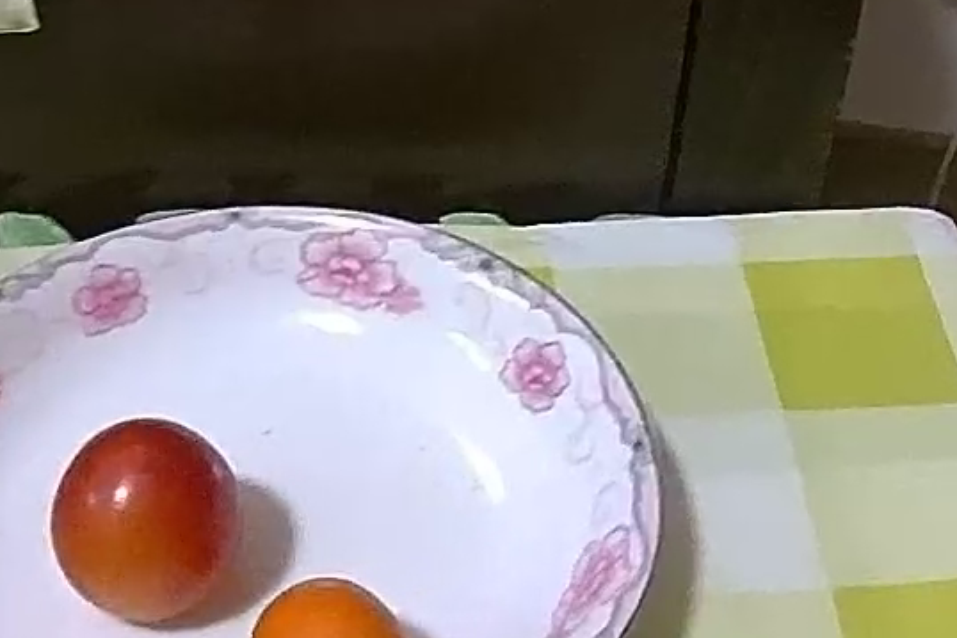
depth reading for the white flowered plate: 0.332 metres
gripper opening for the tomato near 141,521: 0.039 metres
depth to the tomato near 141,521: 0.273 metres
